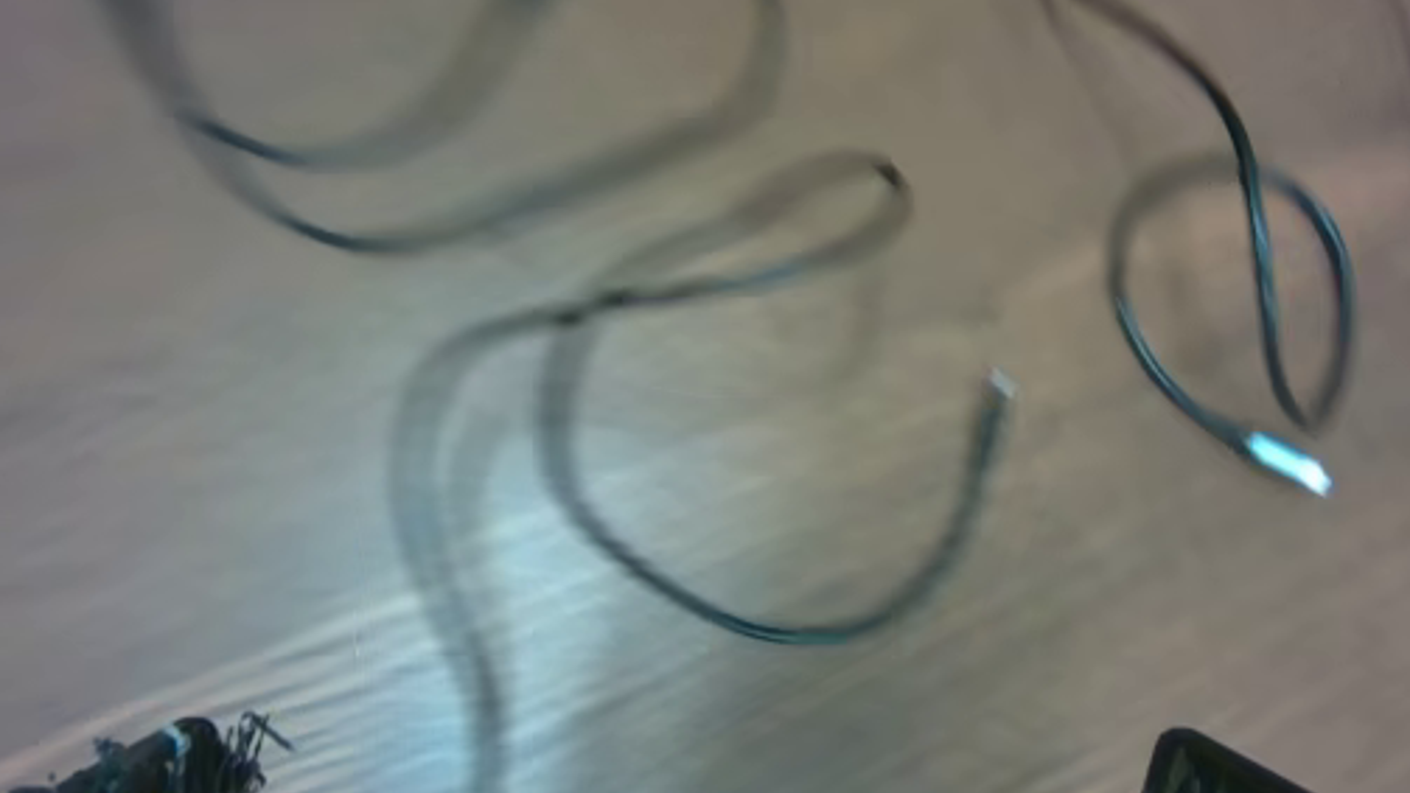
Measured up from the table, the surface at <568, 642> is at 0.0 cm.
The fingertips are 23.1 cm off the table.
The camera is 33.0 cm above the table.
